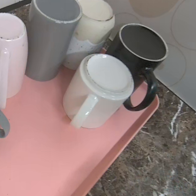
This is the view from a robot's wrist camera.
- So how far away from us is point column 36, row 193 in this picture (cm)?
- 26.2 centimetres
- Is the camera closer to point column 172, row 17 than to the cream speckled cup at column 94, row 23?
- nope
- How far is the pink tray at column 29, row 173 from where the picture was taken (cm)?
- 27.2 centimetres
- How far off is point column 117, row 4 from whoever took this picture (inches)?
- 22.6 inches
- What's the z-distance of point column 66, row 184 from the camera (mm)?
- 291 millimetres
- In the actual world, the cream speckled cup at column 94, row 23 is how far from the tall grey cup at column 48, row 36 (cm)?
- 8.8 centimetres
